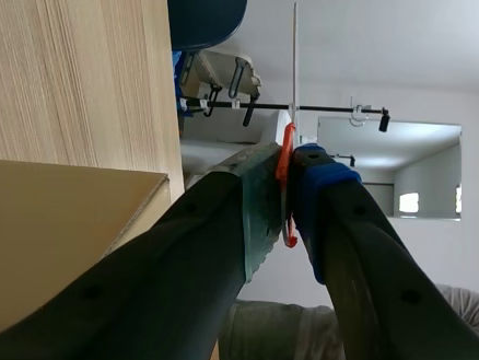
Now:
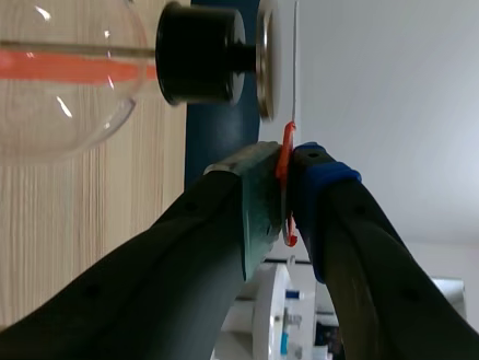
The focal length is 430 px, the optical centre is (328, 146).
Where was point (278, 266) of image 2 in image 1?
[280, 112]
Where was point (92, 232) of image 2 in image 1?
[63, 61]
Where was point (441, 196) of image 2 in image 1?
[446, 41]
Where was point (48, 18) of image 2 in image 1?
out of view
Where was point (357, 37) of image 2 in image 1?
out of view
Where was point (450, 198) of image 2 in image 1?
[455, 44]
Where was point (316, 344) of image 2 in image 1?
hidden
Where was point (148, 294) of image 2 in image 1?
on the gripper
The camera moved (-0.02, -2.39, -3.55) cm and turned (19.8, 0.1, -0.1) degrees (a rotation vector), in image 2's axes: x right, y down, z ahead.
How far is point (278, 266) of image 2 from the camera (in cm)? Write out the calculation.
Same point in image 1: (280, 112)
Lens distortion: small
With the camera's turn undone = (280, 112) rotated by (-19.8, -0.1, 0.1) degrees = (278, 263)
Disparity in y = 263 - 266 = -3 px, too small to triangulate
Estimated depth ≈ 218.0 cm
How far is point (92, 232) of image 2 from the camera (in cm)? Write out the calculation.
Same point in image 1: (63, 61)
Lens distortion: small
With the camera's turn undone = (63, 61) rotated by (-19.8, -0.1, 0.1) degrees = (64, 211)
Disparity in x = 64 - 92 = -28 px
Pixels from centre = 64 - 328 = -264 px
Depth = (focal length * move right - pixels from centre * move ahead) / disparity = (430 * (-0.02) - (-264) * (-3.55)) / (-28) = (-8.6 - 937.2) / (-28) = -945.8 / (-28) = 33.8 cm
